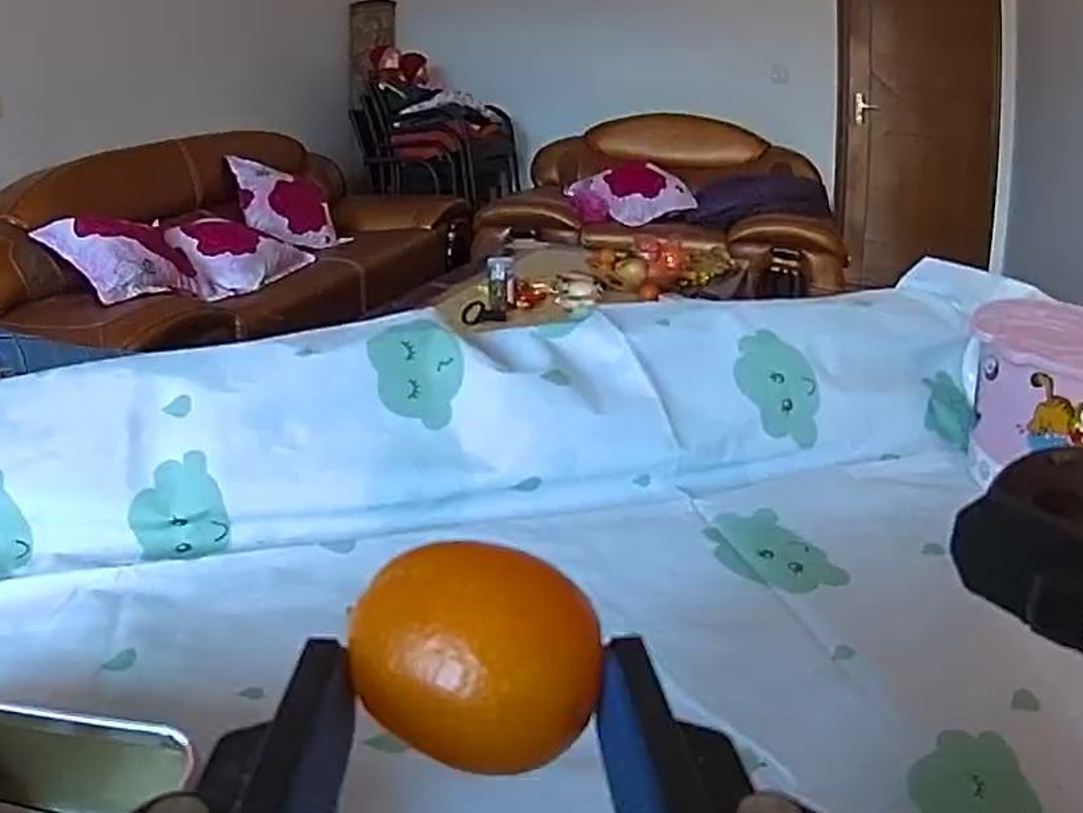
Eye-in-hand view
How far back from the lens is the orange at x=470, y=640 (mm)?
110 millimeters
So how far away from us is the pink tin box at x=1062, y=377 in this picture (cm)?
29.1 centimeters
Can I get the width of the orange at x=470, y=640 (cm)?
3.6 centimeters
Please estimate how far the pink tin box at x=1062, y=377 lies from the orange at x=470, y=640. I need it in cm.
32.4 centimeters
